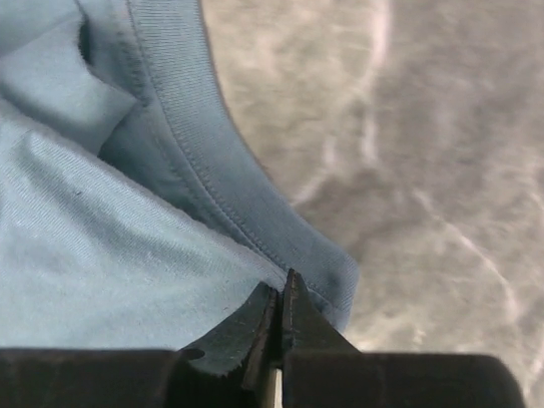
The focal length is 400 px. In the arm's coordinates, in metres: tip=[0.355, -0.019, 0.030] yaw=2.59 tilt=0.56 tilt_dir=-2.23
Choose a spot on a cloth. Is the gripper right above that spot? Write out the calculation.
Cloth: pixel (127, 221)
Going straight down, the gripper lands at: (282, 268)
Gap right in the picture ≈ -0.057 m
Gap up in the picture ≈ 0.024 m
Picture right, in the arm's axes = (cos(yaw), sin(yaw)) = (cos(2.59), sin(2.59)) = (-0.852, 0.524)
Picture up, in the arm's axes = (-sin(yaw), cos(yaw)) = (-0.524, -0.852)
Move = gap right * picture right + gap up * picture up = -0.057 * (-0.852, 0.524) + 0.024 * (-0.524, -0.852) = (0.036, -0.050) m
New position = tip + move = (0.355, -0.019) + (0.036, -0.050) = (0.391, -0.069) m
Length of the move = sqrt(0.036^2 + (-0.050)^2) = 0.062 m
Lined up (within 0.02 m)? 0.062 >= 0.02, so no
